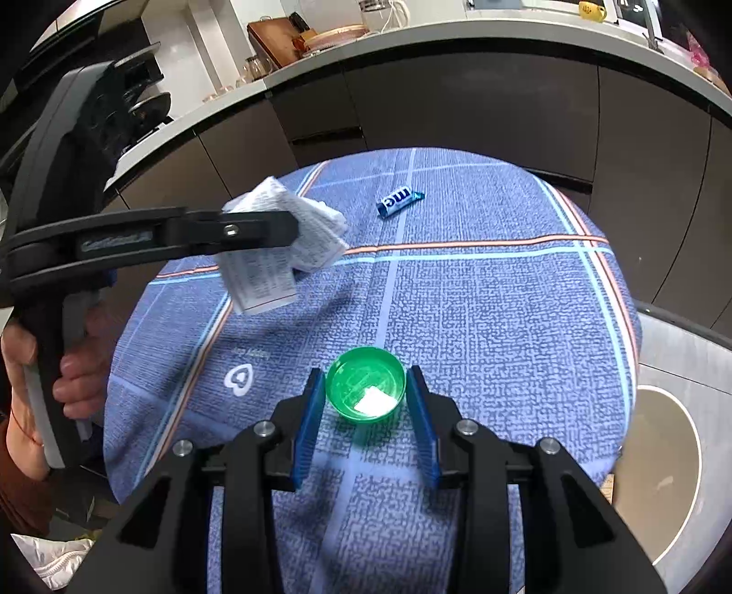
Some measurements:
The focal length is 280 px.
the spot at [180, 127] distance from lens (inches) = 22.9
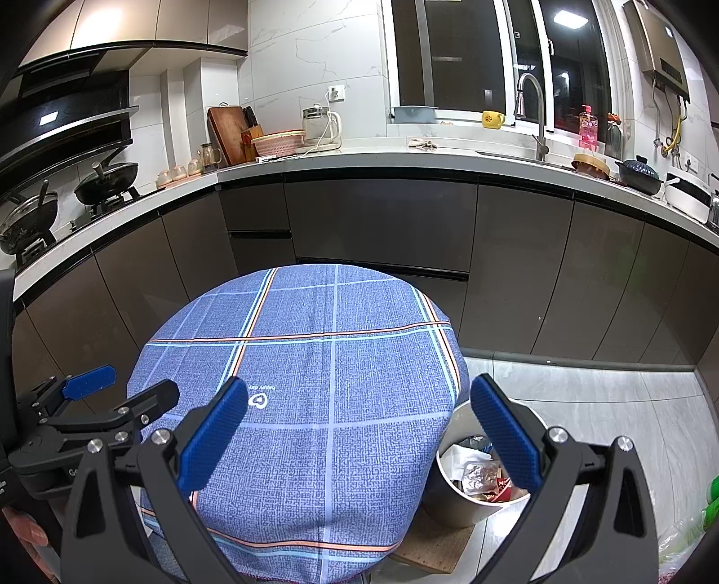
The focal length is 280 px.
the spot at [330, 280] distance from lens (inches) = 23.0
